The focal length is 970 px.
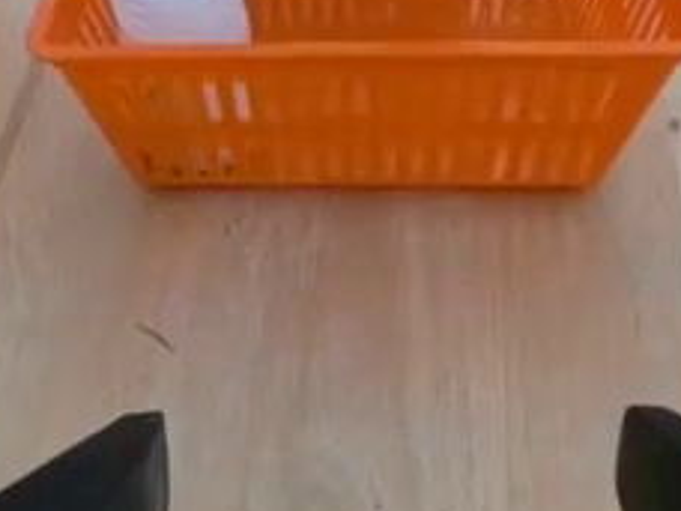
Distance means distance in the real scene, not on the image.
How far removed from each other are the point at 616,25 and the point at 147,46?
12.2cm

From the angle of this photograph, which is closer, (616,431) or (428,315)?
(616,431)

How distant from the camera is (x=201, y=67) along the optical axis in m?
0.214

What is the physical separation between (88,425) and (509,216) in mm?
117

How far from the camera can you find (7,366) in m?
0.228

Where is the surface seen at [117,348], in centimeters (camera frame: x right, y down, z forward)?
(-5.4, 2.2, 23.0)

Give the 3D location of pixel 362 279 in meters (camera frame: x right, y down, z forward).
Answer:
(0.005, 0.006, 0.241)

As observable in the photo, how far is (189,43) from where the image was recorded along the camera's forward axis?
0.755ft

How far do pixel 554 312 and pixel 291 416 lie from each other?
0.222 ft

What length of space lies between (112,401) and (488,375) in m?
0.087

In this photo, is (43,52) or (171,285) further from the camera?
(171,285)

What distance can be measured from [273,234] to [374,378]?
0.051 m

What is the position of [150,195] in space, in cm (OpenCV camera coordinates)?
(-5.2, -1.6, 26.1)

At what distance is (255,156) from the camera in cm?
24.4

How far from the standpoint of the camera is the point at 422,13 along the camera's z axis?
0.988ft

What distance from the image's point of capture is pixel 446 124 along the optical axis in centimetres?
23.0

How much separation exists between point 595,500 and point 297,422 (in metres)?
0.066

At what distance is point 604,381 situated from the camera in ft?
0.724

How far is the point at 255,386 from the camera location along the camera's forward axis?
0.729 feet

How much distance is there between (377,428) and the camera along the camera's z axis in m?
0.215
